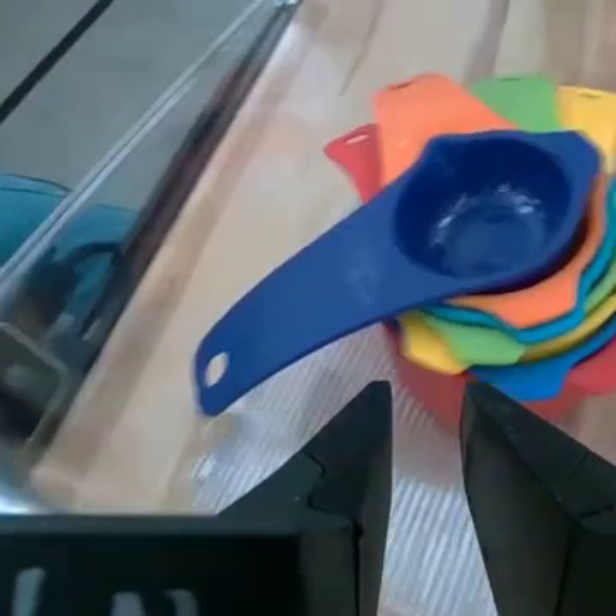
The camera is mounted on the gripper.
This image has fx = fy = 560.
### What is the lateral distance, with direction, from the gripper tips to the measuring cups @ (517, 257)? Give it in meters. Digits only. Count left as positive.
-0.027

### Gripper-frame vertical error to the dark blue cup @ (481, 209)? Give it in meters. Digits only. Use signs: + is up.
0.027

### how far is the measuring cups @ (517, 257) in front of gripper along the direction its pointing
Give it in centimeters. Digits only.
4.8

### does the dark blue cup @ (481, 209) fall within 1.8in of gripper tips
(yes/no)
no

